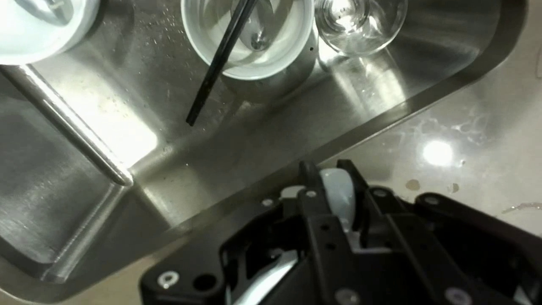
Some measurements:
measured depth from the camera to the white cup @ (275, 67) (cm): 27.6
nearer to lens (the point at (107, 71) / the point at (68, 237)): point at (68, 237)
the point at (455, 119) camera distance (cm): 18.5
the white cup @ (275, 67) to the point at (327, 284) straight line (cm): 23.1
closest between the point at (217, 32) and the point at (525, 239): point at (525, 239)
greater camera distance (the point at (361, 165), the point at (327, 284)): point at (361, 165)
